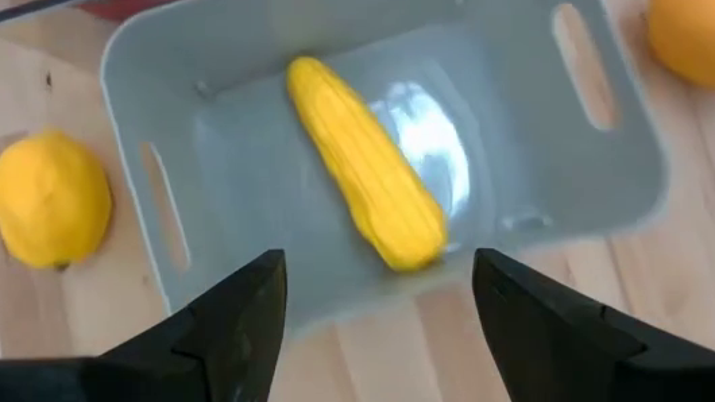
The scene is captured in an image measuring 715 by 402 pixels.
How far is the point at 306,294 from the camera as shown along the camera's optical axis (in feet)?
0.752

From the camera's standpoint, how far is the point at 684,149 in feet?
0.832

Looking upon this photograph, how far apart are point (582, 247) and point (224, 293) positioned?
0.223 m

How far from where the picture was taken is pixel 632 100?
0.174 meters

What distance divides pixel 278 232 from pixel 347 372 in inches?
3.27

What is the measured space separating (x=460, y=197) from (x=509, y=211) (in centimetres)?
2.7

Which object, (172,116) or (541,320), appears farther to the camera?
(172,116)

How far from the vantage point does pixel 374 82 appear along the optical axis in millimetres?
245

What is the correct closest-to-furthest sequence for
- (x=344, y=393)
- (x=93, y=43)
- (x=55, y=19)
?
(x=55, y=19), (x=93, y=43), (x=344, y=393)

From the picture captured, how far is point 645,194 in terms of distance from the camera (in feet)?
0.561

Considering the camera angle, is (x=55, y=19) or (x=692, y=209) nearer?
(x=55, y=19)

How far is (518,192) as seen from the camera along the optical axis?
242 millimetres

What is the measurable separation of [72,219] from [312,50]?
0.145 meters

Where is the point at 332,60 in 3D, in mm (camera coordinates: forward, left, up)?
(244, 14, 79)

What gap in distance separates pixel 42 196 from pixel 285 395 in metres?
0.154

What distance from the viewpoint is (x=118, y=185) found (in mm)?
234

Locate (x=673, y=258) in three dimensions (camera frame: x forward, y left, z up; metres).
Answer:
(0.248, -0.175, -0.032)

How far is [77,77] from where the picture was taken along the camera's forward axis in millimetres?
240

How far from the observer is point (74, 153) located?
0.209 m

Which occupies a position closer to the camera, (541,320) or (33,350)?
(541,320)

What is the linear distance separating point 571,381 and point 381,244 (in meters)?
0.138

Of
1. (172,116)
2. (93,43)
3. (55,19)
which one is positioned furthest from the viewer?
(172,116)

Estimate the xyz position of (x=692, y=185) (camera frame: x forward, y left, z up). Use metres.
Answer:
(0.252, -0.189, 0.009)
